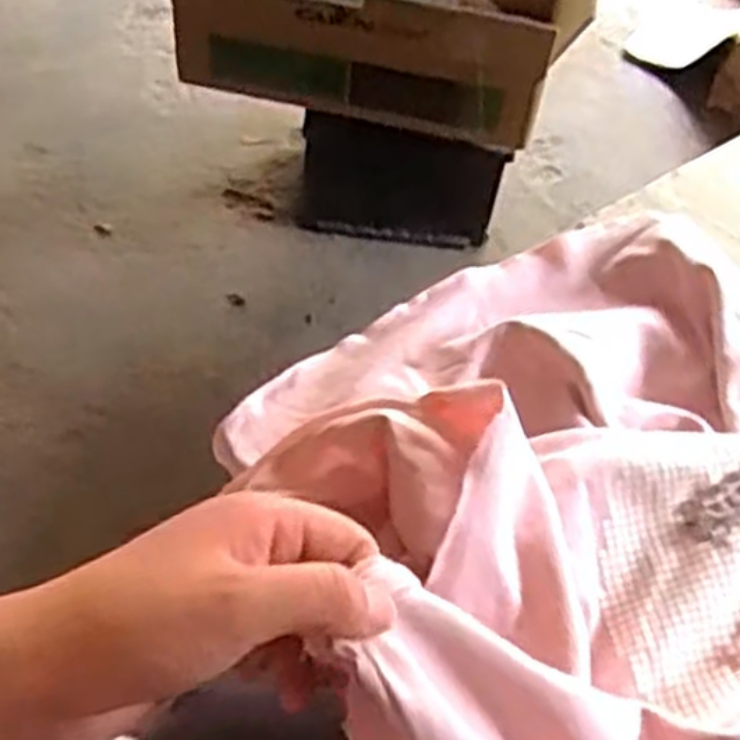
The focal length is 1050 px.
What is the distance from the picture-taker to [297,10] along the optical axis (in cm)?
97.3

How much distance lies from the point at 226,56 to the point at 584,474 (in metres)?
0.69

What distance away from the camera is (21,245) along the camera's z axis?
1.22 m

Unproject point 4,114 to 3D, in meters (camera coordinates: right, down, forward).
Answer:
(-0.470, -0.328, 1.315)

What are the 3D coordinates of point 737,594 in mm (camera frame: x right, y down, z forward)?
(171, 103, 501)

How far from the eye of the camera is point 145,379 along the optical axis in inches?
42.53

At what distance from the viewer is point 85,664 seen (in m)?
0.31

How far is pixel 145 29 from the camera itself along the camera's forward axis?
1387 millimetres

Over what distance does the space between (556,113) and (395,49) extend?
0.43m

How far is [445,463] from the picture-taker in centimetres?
48.9

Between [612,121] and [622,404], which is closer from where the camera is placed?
[622,404]

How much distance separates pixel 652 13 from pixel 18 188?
891 millimetres

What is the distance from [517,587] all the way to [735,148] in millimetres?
413

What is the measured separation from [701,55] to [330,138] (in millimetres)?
568

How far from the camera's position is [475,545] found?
18.22 inches

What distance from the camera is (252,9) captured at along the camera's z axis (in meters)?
0.99

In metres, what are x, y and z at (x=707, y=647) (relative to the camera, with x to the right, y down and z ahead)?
(0.153, 0.125, 0.490)

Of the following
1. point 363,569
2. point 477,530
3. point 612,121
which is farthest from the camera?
point 612,121

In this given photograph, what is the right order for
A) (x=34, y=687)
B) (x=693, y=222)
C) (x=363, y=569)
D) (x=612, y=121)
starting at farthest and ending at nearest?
(x=612, y=121) > (x=693, y=222) > (x=363, y=569) > (x=34, y=687)

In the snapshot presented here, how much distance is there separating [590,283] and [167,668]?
0.41m

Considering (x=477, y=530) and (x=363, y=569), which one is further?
(x=477, y=530)

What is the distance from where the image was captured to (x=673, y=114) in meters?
1.37

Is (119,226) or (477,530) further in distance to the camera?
(119,226)
